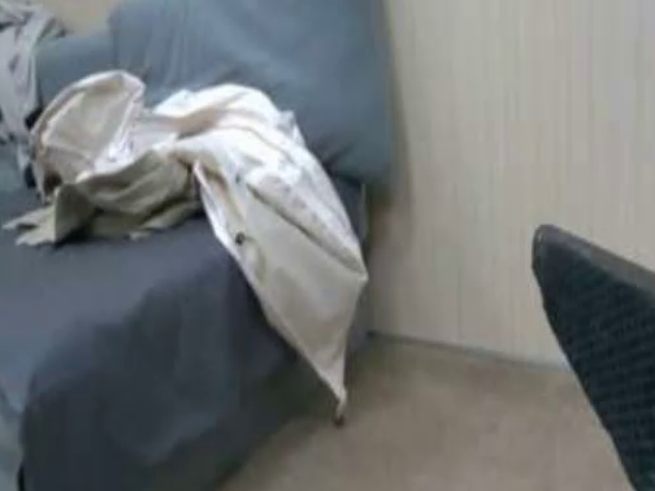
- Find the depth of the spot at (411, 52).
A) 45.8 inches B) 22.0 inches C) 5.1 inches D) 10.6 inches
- A) 45.8 inches
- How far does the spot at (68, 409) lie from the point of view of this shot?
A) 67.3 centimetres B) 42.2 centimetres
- A) 67.3 centimetres
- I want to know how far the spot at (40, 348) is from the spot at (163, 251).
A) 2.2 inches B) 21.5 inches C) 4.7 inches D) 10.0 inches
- D) 10.0 inches
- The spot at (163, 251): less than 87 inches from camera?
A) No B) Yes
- B) Yes
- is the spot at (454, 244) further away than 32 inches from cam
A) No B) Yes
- B) Yes
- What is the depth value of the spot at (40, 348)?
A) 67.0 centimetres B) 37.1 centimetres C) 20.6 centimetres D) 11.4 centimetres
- A) 67.0 centimetres
